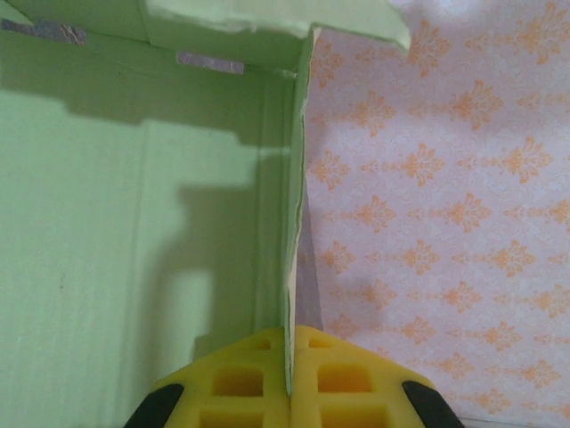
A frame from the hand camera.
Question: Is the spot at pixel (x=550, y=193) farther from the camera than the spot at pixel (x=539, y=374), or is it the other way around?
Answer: spot at pixel (x=539, y=374)

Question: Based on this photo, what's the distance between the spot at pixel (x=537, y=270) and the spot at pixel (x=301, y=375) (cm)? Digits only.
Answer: 54.6

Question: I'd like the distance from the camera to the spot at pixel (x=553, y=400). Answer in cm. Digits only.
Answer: 56.6

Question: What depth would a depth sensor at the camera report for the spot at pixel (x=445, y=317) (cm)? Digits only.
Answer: 55.1

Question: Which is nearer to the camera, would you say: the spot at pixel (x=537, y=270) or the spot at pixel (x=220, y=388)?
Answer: spot at pixel (x=220, y=388)

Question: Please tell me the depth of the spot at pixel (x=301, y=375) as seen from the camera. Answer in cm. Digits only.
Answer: 6.7

